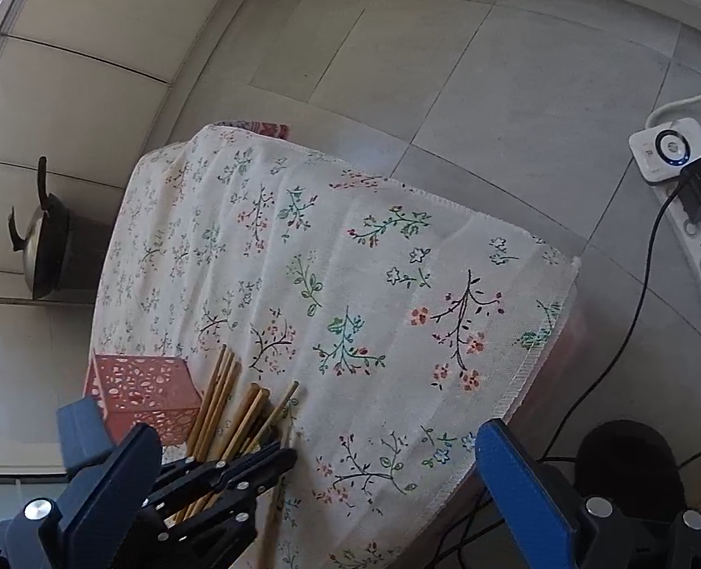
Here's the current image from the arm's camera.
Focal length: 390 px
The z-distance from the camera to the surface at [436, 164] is 0.525 meters.
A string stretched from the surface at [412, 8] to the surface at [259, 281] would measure 0.617 meters.
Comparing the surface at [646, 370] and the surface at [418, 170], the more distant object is the surface at [418, 170].
